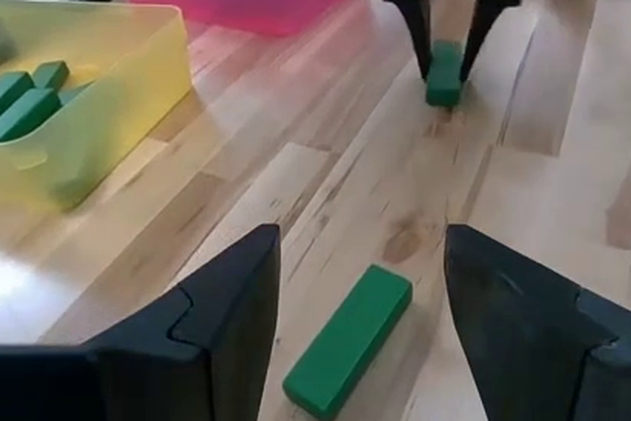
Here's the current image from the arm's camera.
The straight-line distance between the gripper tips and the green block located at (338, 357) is 13 cm.
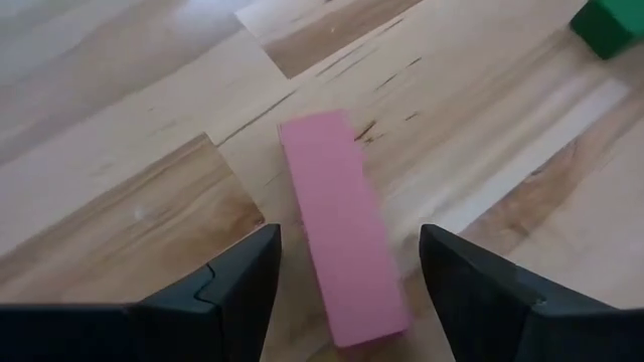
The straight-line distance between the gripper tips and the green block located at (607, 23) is 14 cm.
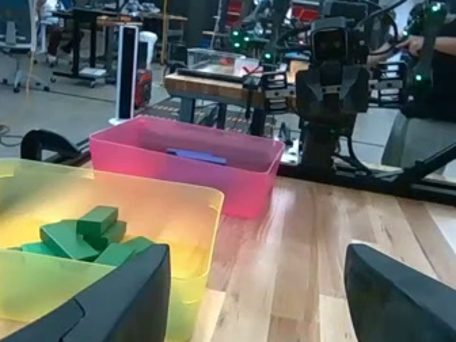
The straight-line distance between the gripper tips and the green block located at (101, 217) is 35 cm.
